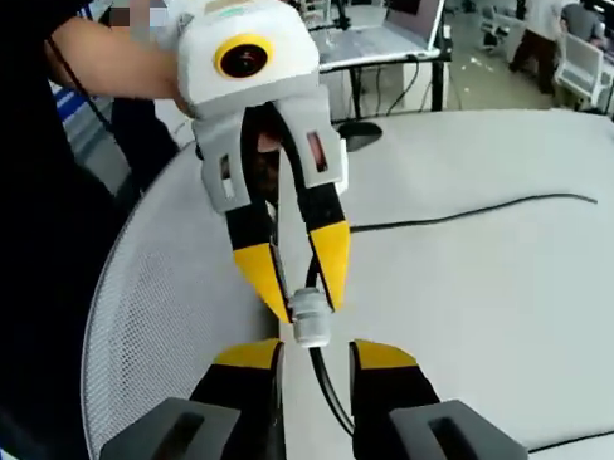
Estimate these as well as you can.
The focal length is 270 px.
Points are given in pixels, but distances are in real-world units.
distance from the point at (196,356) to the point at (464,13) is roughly 5.31 m
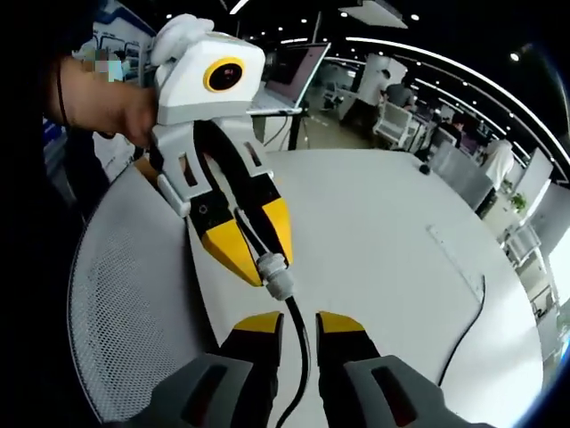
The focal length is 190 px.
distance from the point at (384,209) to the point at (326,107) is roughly 4.28 m
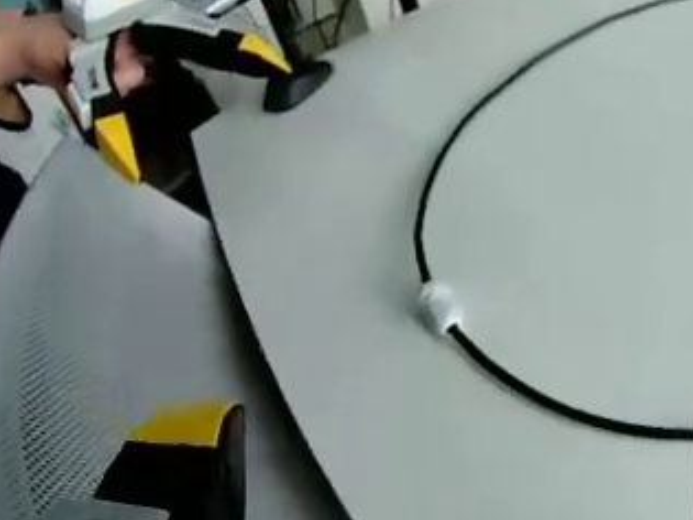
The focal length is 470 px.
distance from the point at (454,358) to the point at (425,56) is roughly 0.39 m
